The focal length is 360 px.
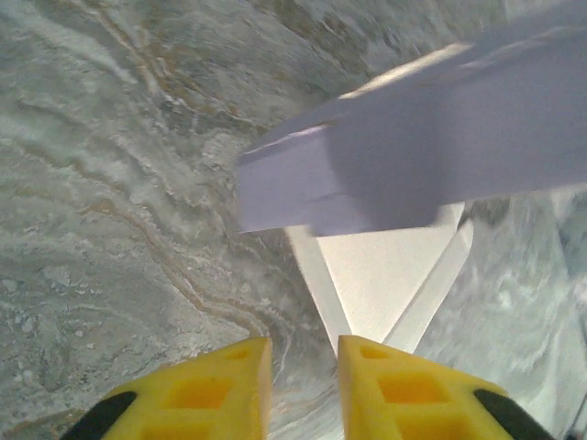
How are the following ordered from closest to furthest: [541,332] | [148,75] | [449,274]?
[148,75]
[449,274]
[541,332]

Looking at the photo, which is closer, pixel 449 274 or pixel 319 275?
pixel 319 275

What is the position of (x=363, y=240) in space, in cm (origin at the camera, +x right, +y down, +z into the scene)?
(4.7, 1.4, 25.8)

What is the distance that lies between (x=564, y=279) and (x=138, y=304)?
1.978ft

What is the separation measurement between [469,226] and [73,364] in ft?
1.161

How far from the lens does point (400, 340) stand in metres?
0.272

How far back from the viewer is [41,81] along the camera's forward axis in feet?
0.503

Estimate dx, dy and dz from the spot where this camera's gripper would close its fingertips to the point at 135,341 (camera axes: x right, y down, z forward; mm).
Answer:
(-75, 20, 69)

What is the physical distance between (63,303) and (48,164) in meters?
0.059

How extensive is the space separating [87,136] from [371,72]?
0.228 meters

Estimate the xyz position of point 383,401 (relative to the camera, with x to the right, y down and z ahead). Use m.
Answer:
(0.014, 0.030, 0.060)

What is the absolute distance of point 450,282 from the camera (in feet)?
1.084

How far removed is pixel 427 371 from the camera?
0.069m

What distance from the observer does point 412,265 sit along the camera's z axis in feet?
0.964

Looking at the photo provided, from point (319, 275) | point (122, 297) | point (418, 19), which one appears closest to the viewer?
point (122, 297)

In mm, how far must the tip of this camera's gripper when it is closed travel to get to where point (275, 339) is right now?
121

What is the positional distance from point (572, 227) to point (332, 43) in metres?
0.561

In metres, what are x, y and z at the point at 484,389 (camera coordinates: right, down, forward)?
(0.033, 0.030, 0.063)

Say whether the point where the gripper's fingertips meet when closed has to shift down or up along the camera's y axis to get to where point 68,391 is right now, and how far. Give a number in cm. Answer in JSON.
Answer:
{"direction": "down", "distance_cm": 3.4}

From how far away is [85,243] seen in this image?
15.5 centimetres

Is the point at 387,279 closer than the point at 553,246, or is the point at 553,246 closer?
the point at 387,279

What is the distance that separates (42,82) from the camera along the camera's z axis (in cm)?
15.4

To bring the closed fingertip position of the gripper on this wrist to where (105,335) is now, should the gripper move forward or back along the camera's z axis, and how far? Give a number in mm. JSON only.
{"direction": "forward", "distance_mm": 62}

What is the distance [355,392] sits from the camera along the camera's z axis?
66 mm

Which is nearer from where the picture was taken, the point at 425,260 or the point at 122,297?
the point at 122,297

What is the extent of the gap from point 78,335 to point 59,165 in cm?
7.3

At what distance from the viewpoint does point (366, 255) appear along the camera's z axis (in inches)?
10.18
